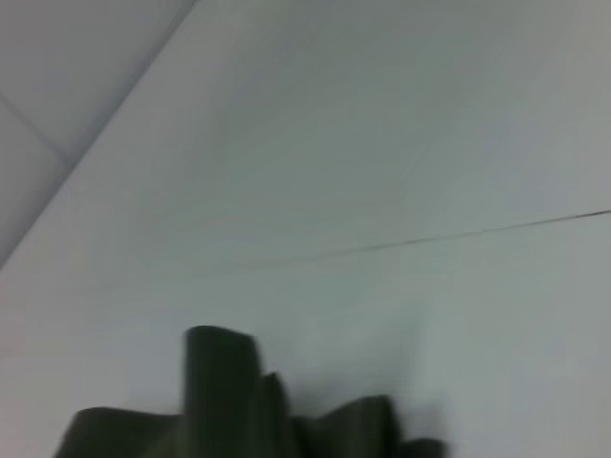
Query: What distance separates the point at (297, 179) from the camera? No need to be exact.
Result: 24in.
Query: Could you tell me how far apart the point at (297, 179) and the point at (361, 8) really are? No need to be exact.
Result: 10in.
Query: Determine the distance from the point at (302, 283) to the point at (110, 275). No need to be exact.
Result: 10in.
Query: I'm trying to figure out if the point at (75, 260) or the point at (270, 422) is closer to the camera. Which?
Result: The point at (270, 422).
Query: Find which of the point at (302, 283) and the point at (68, 16) lies farther from the camera.
Result: The point at (68, 16).
Query: I'd like the distance from the camera to the point at (110, 275). No need to be exact.
Result: 28in.
